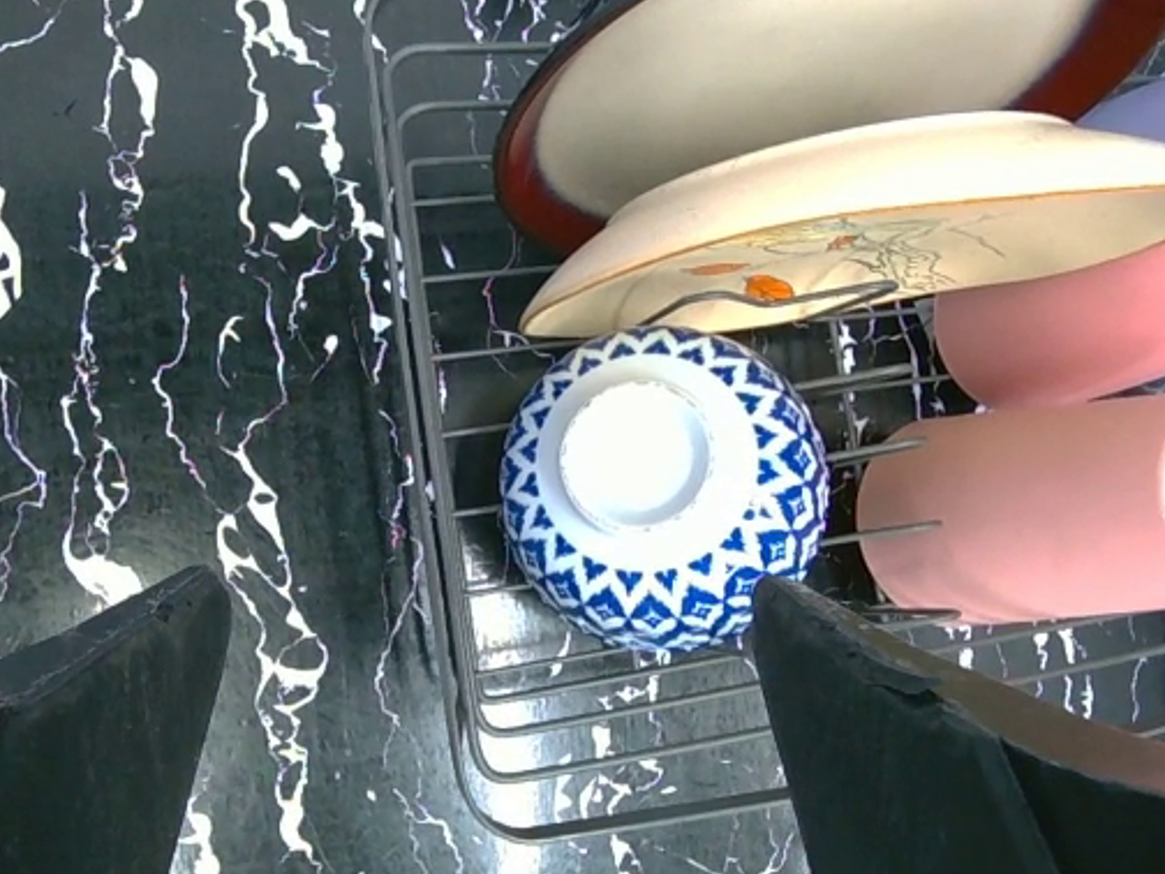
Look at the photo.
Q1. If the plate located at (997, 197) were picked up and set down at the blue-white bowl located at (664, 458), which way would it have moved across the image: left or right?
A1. Left

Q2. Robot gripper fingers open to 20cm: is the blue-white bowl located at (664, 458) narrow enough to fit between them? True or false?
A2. True

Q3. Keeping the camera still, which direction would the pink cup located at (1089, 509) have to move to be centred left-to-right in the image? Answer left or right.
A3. Left

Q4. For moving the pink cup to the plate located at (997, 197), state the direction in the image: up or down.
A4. Up

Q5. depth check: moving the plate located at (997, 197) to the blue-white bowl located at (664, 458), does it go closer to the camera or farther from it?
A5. Farther

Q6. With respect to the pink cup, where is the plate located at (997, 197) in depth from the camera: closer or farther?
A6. Closer

